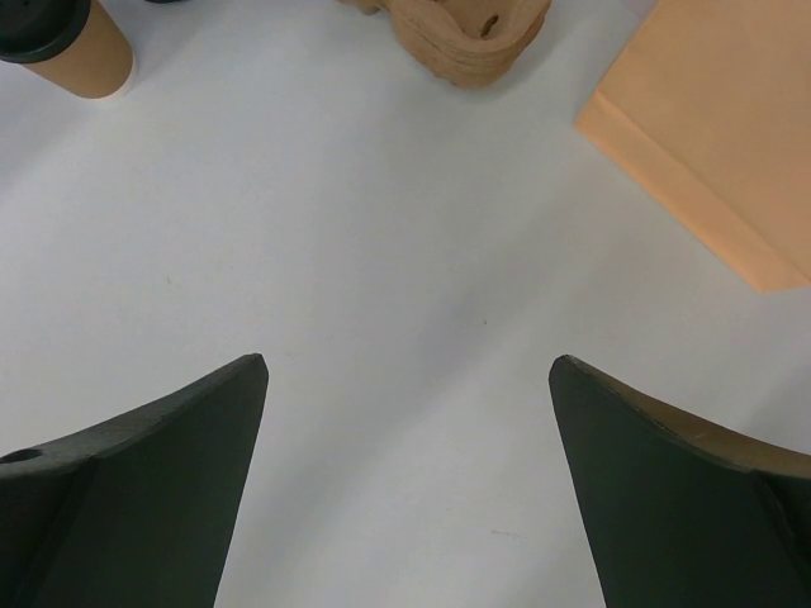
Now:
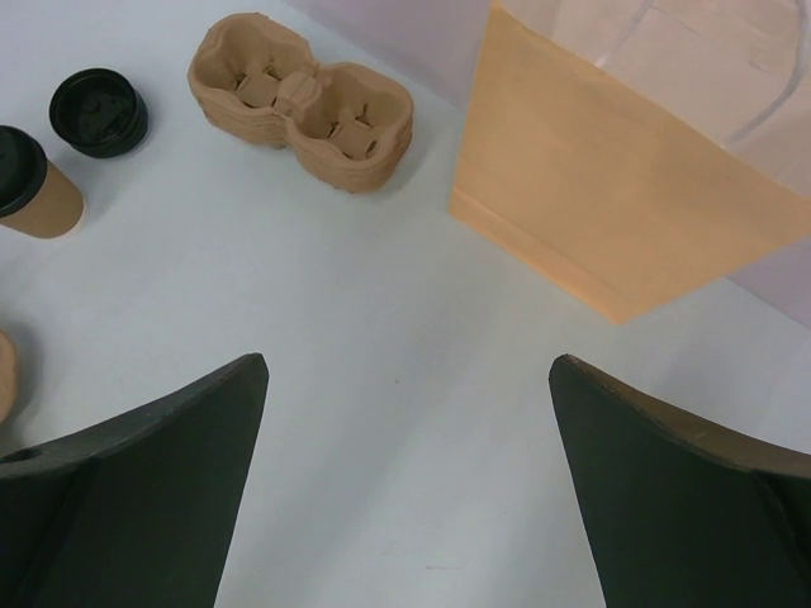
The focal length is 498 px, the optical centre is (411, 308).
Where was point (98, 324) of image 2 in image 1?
[144, 210]
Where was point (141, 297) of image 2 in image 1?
[195, 183]
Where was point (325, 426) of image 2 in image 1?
[395, 362]
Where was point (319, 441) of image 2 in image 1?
[387, 378]
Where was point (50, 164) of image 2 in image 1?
[94, 1]
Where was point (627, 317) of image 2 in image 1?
[782, 286]
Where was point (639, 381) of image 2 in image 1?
[771, 363]
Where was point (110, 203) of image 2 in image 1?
[164, 63]
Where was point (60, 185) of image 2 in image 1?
[105, 31]
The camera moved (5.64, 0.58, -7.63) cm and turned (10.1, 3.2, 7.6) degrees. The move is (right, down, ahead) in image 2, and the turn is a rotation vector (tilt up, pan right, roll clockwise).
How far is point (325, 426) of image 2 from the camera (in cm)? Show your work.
Match in image 1: (395, 362)
Lens distortion: small
Without the rotation = (395, 362) rotated by (-10.1, -3.2, -7.6) degrees = (380, 457)
Shift in x = 380 - 325 = 55 px
Pixels from centre = 380 - 411 = -31 px
Depth = (focal length * move right - pixels from centre * move ahead) / shift = (498 * 5.64 - (-31) * (-7.63)) / 55 = (2808.72 - 236.53) / 55 = 2572.19 / 55 = 46.8 cm
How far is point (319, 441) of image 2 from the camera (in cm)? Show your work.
Match in image 1: (387, 378)
Lens distortion: small
Without the rotation = (387, 378) rotated by (-10.1, -3.2, -7.6) degrees = (373, 476)
Shift in x = 373 - 319 = 54 px
Pixels from centre = 373 - 411 = -38 px
Depth = (focal length * move right - pixels from centre * move ahead) / shift = (498 * 5.64 - (-38) * (-7.63)) / 54 = (2808.72 - 289.94) / 54 = 2518.78 / 54 = 46.6 cm
